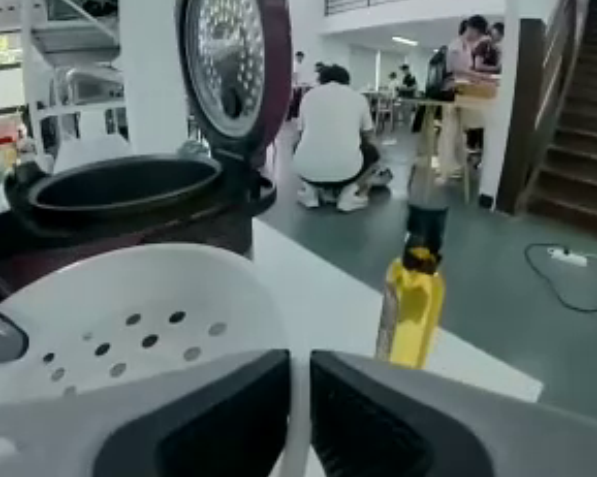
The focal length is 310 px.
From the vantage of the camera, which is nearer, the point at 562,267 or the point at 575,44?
the point at 562,267

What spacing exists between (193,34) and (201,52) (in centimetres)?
3.5

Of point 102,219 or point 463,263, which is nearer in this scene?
point 102,219

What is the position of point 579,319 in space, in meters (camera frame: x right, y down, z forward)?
(1.143, 0.368, 1.025)

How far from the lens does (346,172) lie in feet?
5.870

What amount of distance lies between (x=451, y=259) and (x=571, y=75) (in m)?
2.740

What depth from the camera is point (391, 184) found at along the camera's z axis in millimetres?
2523

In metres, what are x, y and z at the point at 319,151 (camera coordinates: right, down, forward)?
(0.123, -0.517, 1.807)

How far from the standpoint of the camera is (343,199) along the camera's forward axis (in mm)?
1994

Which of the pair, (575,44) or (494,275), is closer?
(494,275)

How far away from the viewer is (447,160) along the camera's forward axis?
2.292 m

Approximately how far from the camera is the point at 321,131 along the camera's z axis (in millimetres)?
1802

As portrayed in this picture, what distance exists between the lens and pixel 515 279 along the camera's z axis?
1306mm

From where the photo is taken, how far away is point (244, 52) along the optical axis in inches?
13.05

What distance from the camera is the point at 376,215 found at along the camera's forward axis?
6.635 ft

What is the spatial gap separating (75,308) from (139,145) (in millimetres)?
1390

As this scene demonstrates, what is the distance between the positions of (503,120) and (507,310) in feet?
4.320

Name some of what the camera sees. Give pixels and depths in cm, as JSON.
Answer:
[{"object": "tray", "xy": [135, 304], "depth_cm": 18.2}]
